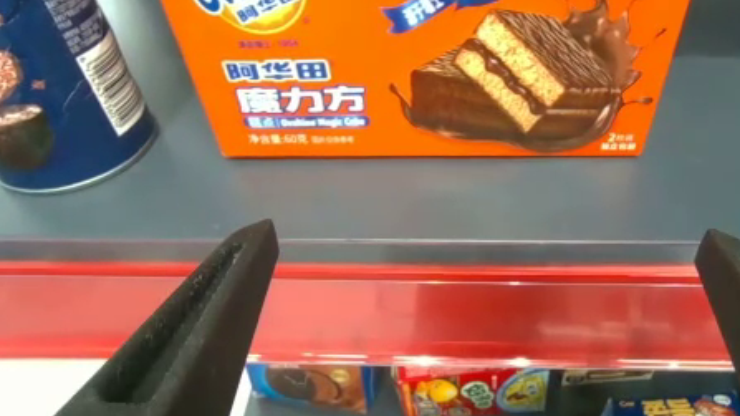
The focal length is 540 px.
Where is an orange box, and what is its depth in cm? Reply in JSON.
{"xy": [401, 62], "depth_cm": 20.1}
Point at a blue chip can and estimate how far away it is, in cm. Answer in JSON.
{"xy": [22, 72], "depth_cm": 18.8}
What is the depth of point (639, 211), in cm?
20.6
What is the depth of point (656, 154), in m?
0.226
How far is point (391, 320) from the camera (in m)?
0.197
